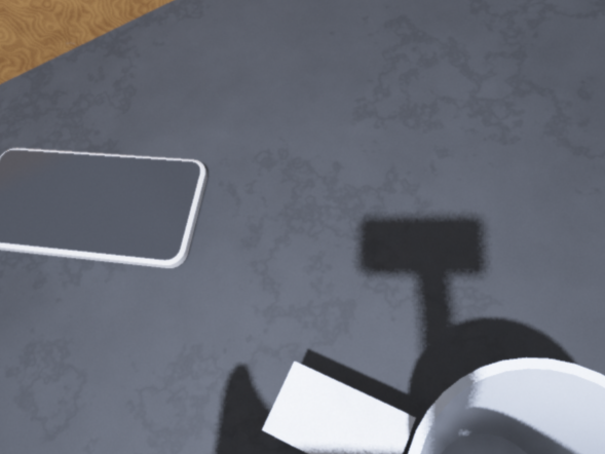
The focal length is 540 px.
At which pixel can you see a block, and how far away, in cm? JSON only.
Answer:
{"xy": [339, 424], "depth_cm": 22.6}

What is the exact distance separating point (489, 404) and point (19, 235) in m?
0.274

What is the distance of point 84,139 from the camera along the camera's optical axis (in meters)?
0.354

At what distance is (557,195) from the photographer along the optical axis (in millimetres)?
292

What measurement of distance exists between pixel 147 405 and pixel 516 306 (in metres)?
0.194

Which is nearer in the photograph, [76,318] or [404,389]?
[404,389]

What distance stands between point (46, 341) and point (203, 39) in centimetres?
22.2

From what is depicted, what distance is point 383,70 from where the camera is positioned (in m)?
0.343

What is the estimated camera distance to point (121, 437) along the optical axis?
0.271 m

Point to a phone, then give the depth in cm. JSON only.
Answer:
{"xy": [91, 206], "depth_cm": 32.1}

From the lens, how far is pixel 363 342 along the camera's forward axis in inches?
10.77

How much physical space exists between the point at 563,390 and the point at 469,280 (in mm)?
111

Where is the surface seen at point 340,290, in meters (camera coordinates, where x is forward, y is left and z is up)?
(0.287, -0.020, -0.034)

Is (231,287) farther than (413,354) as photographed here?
Yes

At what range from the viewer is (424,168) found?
0.310 meters

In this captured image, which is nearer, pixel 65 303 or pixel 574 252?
pixel 574 252

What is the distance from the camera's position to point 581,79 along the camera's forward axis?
32.0 centimetres

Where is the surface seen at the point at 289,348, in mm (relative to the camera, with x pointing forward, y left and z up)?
(277, 7, -63)

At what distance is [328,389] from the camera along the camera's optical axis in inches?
9.16
